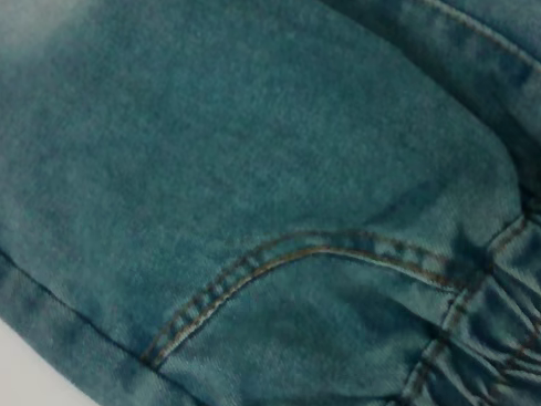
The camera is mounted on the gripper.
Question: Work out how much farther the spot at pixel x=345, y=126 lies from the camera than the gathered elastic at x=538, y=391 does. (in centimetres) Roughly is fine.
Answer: 4 cm

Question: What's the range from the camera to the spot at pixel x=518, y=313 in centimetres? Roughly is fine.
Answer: 21 cm

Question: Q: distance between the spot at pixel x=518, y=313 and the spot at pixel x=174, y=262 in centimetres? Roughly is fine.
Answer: 12 cm

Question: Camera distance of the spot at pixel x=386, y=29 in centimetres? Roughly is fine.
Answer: 25 cm

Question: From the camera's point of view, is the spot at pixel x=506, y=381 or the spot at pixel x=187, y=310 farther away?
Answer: the spot at pixel x=187, y=310

